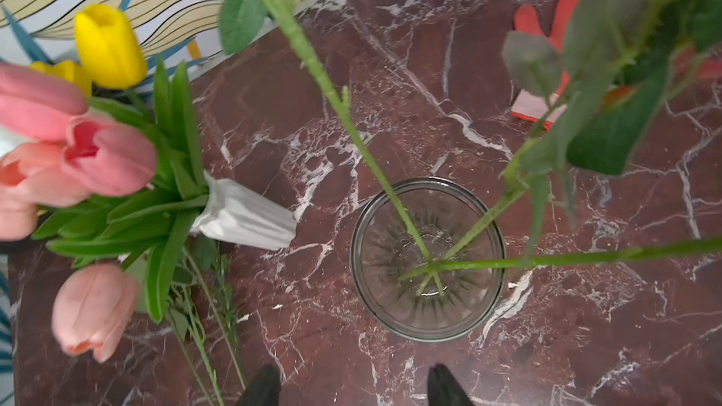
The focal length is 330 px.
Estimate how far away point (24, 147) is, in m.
0.159
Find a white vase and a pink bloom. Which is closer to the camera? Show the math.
White vase: pixel (241, 217), depth: about 33.5 cm
Pink bloom: pixel (93, 307), depth: about 16.6 cm
Compare the depths: 16.6 < 33.5
Answer: pink bloom
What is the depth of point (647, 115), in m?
0.085
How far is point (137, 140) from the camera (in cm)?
17.4
